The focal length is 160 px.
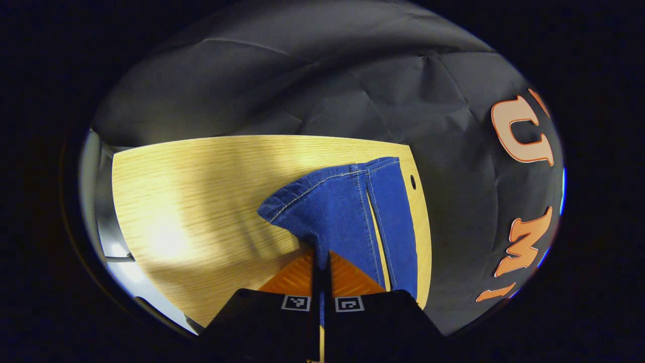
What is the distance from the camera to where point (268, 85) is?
15.82 inches

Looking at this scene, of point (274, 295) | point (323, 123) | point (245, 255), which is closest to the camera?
point (274, 295)

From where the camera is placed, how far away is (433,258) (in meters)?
0.595

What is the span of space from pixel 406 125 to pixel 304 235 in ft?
2.108

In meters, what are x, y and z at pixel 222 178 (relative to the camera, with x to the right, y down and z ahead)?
(-0.086, -0.008, 0.119)

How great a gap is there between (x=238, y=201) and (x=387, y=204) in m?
0.260

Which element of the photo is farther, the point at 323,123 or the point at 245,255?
the point at 323,123

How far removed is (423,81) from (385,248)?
0.613m

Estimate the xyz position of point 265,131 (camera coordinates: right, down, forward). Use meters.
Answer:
(-0.284, -0.311, 0.724)

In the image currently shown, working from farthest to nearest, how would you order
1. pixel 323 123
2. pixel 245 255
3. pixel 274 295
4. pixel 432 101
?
pixel 323 123 → pixel 432 101 → pixel 245 255 → pixel 274 295

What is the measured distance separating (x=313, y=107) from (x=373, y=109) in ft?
0.815

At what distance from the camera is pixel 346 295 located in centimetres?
7.7

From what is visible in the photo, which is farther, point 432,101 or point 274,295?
point 432,101

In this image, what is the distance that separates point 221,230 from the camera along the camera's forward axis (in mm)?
107

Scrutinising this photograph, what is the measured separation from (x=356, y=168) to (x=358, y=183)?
2.8 centimetres

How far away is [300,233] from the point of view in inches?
6.09

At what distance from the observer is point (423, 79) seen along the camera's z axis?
36.4cm

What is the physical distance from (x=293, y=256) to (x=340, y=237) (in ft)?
0.224

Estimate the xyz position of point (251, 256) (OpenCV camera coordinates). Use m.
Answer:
(-0.061, 0.068, 0.117)

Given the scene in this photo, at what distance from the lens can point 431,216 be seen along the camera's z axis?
0.597 metres

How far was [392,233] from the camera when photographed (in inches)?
11.23

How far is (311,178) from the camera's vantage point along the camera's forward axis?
0.578ft

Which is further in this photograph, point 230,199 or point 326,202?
point 326,202
